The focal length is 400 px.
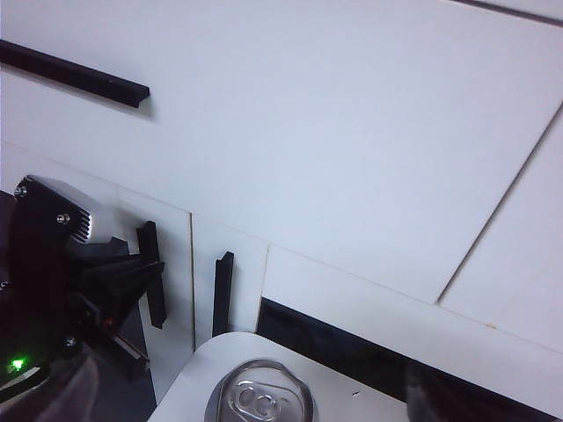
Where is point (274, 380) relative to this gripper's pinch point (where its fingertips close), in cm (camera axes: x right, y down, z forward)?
(0.2, 6.0, 13.3)

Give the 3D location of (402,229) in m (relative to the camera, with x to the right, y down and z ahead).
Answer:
(0.073, 0.012, 0.252)

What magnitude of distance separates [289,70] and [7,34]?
0.209 m

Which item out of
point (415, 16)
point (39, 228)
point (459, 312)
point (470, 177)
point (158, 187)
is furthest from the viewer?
point (158, 187)

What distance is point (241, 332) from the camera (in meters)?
0.376

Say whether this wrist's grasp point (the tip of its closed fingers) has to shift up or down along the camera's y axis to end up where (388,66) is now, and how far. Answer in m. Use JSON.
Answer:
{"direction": "up", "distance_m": 0.107}

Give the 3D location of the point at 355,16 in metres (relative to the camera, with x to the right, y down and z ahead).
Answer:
(0.033, -0.091, 0.189)

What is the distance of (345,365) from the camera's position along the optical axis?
369 millimetres

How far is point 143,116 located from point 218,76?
7.2 centimetres

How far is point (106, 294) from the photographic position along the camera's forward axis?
10.77 inches

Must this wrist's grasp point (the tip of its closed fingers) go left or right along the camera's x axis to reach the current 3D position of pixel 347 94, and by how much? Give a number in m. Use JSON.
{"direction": "right", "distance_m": 0.041}

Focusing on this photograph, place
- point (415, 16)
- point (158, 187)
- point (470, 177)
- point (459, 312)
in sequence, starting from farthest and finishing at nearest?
1. point (158, 187)
2. point (459, 312)
3. point (470, 177)
4. point (415, 16)

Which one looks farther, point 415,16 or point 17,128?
point 17,128

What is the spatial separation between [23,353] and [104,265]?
0.252ft

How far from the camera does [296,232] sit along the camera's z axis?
0.288 metres

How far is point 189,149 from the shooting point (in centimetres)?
27.8

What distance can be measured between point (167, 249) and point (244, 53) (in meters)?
0.203

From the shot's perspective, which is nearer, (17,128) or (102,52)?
(102,52)

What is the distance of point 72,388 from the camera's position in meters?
0.083

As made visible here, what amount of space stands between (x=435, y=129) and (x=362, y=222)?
0.079 metres

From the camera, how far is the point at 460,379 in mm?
321

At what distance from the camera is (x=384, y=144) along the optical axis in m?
0.222

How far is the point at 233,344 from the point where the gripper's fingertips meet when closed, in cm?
28.4

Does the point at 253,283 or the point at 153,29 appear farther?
the point at 253,283

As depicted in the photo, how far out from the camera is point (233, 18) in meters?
0.211

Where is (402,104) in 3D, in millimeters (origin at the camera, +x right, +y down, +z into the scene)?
(59, -54, 205)

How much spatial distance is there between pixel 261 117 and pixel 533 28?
0.141 meters
